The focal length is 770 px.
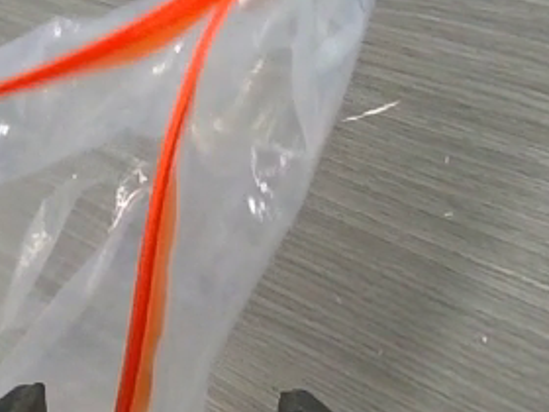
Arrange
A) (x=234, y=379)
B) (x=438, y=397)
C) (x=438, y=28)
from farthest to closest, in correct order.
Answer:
(x=438, y=28) > (x=234, y=379) > (x=438, y=397)

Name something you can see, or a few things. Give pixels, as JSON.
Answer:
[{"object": "zipper", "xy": [159, 226]}]

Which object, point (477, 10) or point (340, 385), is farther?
point (477, 10)

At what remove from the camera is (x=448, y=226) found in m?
0.331

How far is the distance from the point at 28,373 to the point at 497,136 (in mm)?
247

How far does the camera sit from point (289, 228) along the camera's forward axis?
0.356 meters

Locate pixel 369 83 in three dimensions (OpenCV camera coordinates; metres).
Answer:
(0.042, -0.054, 0.368)

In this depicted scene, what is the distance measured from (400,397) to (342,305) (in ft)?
0.153

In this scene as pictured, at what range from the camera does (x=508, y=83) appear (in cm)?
34.4

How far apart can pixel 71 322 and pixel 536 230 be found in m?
0.219

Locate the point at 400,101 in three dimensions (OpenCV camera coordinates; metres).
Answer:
(0.054, -0.045, 0.359)

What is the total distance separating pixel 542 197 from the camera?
0.323 metres

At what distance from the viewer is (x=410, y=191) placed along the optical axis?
34.2 cm

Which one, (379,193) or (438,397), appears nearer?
(438,397)

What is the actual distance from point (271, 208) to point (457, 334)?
0.317 feet

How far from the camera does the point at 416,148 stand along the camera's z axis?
34.8 cm

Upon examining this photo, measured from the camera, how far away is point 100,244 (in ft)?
1.274

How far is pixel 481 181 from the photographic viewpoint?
0.333 meters
